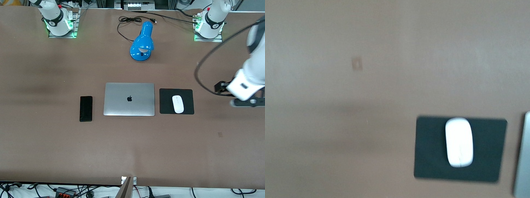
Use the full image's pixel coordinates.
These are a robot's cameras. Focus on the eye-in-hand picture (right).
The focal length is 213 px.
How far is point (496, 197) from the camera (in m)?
0.53
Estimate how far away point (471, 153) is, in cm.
49.4
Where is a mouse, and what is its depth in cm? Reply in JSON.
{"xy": [459, 141], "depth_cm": 48.9}
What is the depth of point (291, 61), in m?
0.50
